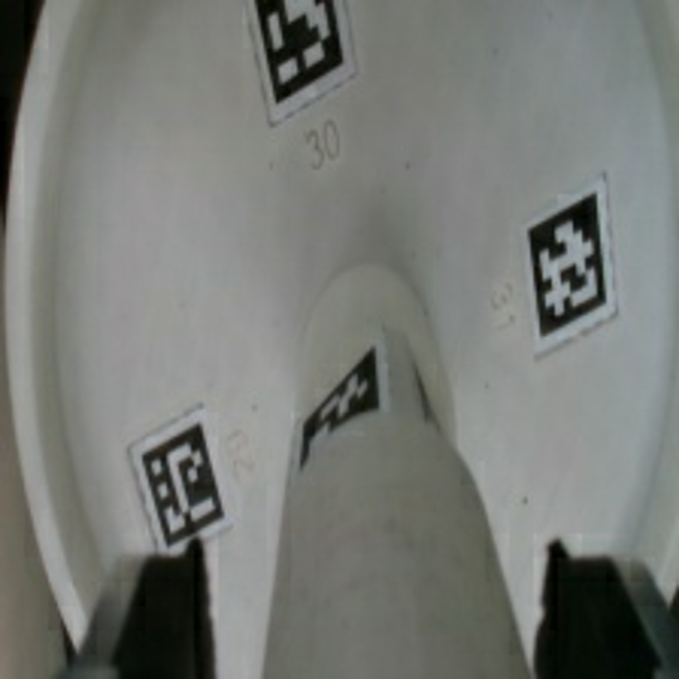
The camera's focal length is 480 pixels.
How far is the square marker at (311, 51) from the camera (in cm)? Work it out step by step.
Actual size ≈ 2.5 cm
Edges: (258, 62), (350, 44)
Apparent size = √((350 − 258)² + (62 − 44)²) = 94 px
Distance from the camera = focal length × actual size / apparent size = 480 × 2.5 / 94 = 12.8 cm
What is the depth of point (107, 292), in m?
0.140
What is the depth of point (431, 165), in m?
0.134
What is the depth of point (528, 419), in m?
0.148
